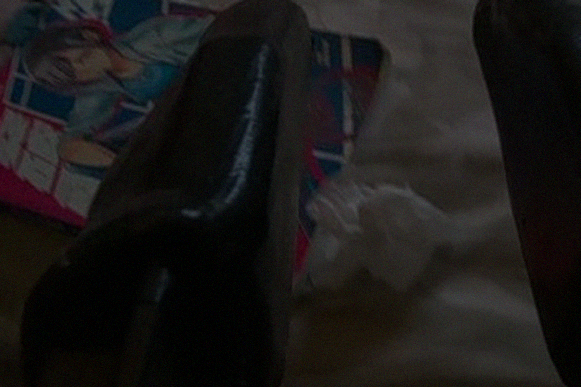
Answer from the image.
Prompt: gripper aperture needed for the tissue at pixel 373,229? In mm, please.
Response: 63 mm.

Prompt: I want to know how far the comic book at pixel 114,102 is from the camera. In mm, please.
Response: 357 mm.

